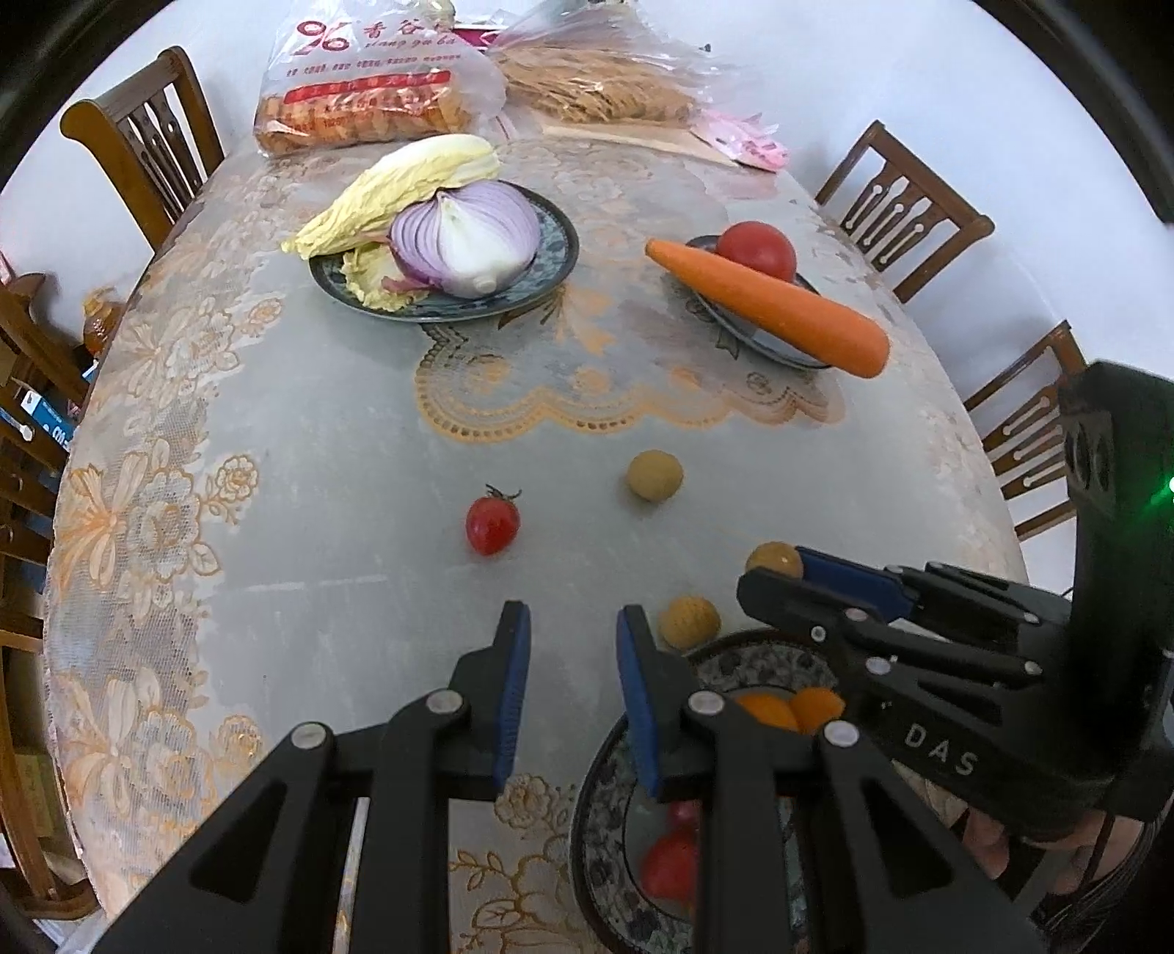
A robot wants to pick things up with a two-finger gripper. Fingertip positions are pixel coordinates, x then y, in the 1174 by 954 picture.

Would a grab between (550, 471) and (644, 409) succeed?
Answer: No

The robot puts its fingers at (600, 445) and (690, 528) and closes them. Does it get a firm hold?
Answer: Yes

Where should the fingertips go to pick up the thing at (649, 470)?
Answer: [[610, 453], [682, 516]]

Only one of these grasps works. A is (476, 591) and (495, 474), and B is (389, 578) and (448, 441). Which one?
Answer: A

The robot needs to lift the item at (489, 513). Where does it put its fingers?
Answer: [[442, 522], [542, 536]]

